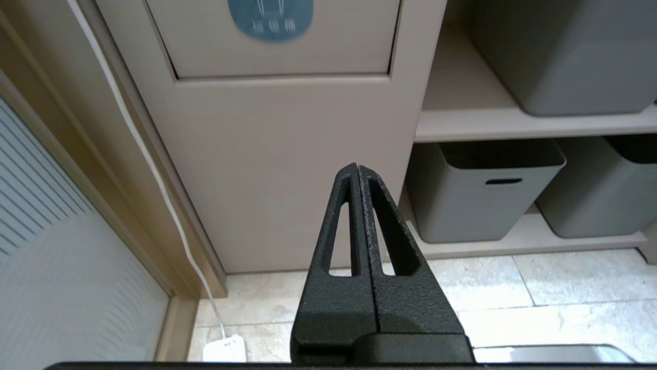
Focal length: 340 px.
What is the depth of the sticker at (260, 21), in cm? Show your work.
Real size ≈ 9.4 cm
Endpoints: (233, 21), (311, 21)
Size in the image = 311 − 233 = 78 px
Distance from the camera = focal length × real size / size in the image = 340 × 9.4 / 78 = 41.0 cm
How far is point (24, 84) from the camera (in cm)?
35.9
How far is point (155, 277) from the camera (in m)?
0.67
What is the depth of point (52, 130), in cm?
39.7
